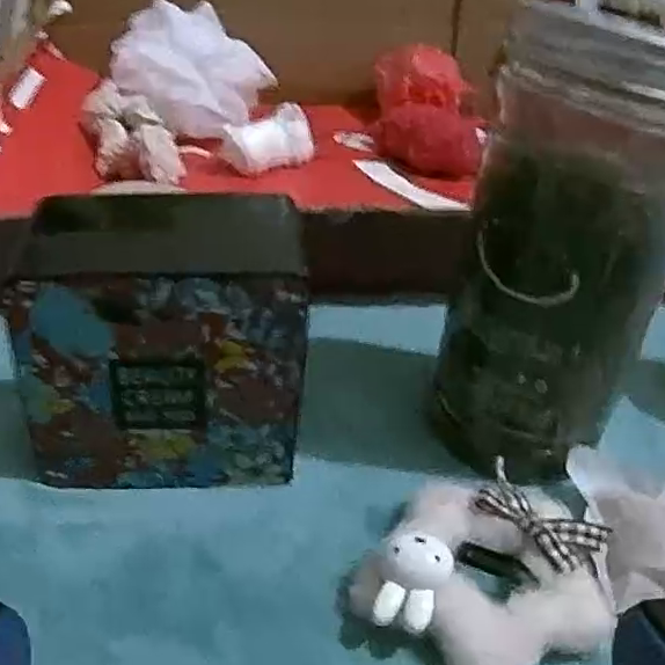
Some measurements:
Can I get the width of the dark patterned box? Reply in plain English. Answer: Close to 6.6 centimetres.
Tell me the distance from the viewpoint to the small white soft toy at 417,563. Reply in plain English. Answer: Close to 14.8 centimetres.
